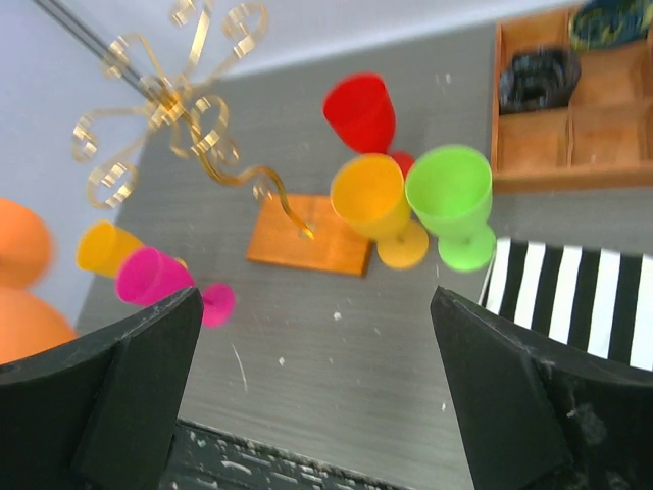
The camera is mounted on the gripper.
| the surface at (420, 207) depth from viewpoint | 44 centimeters |
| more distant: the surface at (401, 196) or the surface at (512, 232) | the surface at (512, 232) |
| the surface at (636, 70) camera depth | 50 centimeters |
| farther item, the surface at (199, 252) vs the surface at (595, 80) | the surface at (199, 252) |
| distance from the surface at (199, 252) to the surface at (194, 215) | 9 centimeters |
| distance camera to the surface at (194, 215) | 79 centimeters |
